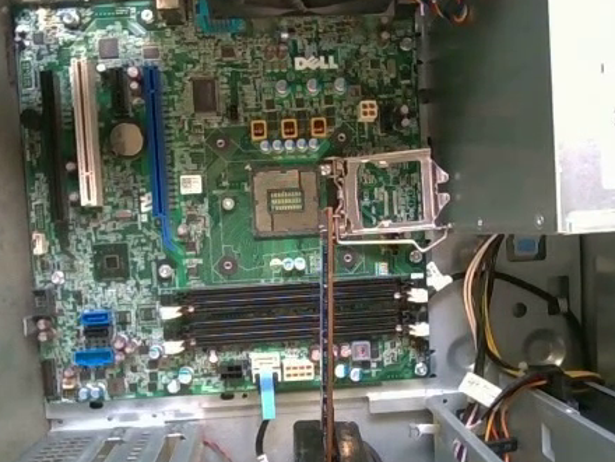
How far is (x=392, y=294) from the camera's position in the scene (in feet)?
1.127

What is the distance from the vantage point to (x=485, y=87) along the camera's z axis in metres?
0.271

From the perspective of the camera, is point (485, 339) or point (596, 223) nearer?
point (596, 223)

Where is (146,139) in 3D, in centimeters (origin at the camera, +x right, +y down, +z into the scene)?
(-9.9, -5.5, 33.7)

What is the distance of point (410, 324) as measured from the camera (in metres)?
0.337

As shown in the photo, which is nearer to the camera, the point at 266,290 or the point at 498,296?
the point at 266,290

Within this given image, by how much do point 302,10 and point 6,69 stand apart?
0.590 feet

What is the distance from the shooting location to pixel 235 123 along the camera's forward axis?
1.120 feet

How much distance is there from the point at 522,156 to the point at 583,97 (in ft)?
0.111

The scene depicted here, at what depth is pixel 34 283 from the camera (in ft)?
1.085

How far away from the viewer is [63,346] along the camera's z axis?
0.331 m

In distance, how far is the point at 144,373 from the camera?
337mm

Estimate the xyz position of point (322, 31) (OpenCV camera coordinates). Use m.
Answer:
(0.009, -0.122, 0.347)

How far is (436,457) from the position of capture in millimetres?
349

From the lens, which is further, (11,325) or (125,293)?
(125,293)

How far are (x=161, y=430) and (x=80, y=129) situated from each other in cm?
18.8

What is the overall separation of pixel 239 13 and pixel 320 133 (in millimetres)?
87

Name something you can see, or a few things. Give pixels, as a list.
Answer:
- ram (326, 347)
